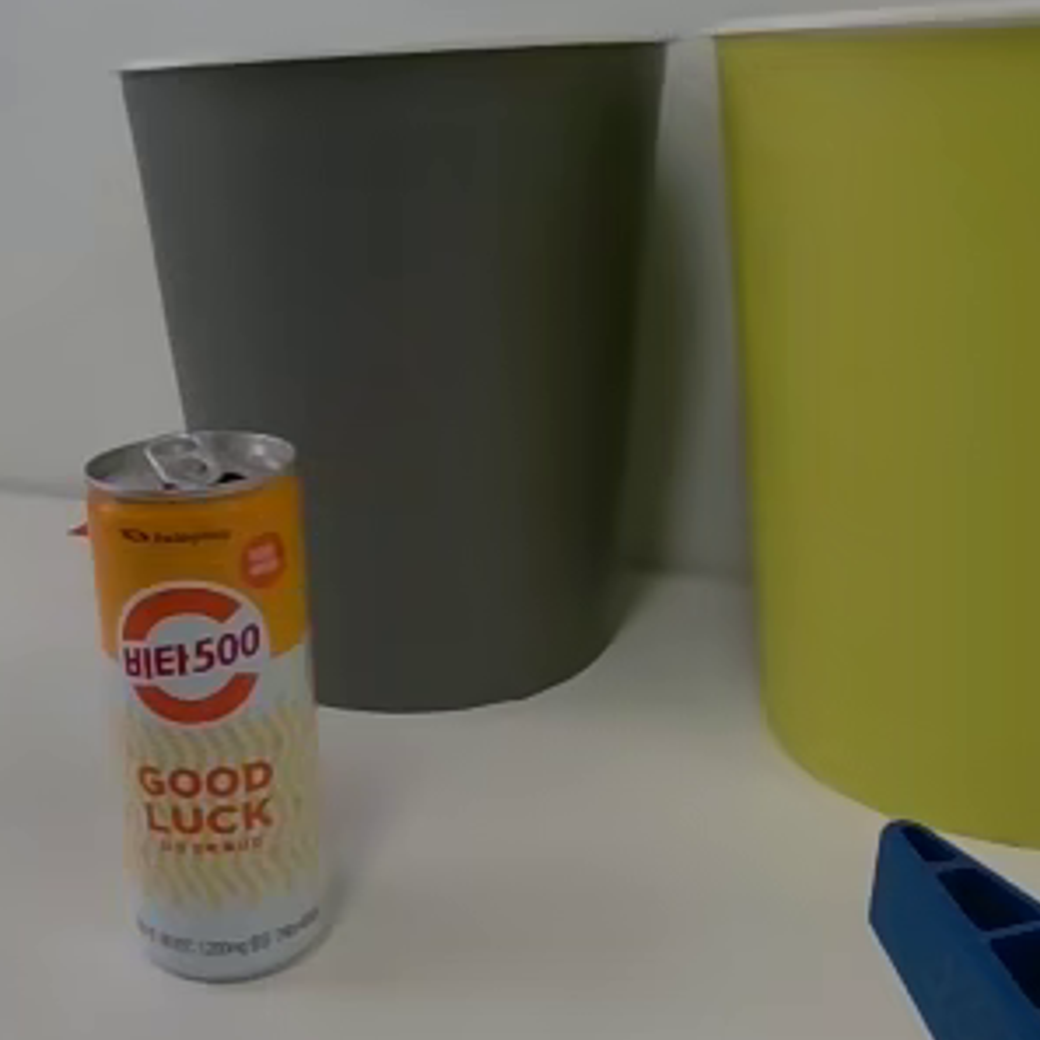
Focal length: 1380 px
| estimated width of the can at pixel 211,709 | 47 mm |
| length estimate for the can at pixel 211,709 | 140 mm |
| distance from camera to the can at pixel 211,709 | 328 mm |
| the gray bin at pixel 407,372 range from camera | 452 mm |
